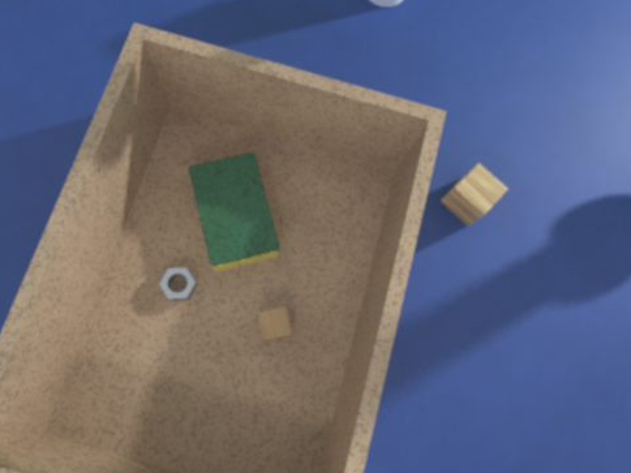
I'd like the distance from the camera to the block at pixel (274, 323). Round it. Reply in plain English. In camera coordinates, the block at pixel (274, 323) has a depth of 45 cm.
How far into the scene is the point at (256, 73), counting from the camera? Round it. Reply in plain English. The point at (256, 73) is at a depth of 43 cm.
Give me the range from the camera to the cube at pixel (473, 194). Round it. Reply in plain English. The cube at pixel (473, 194) appears at a camera distance of 50 cm.
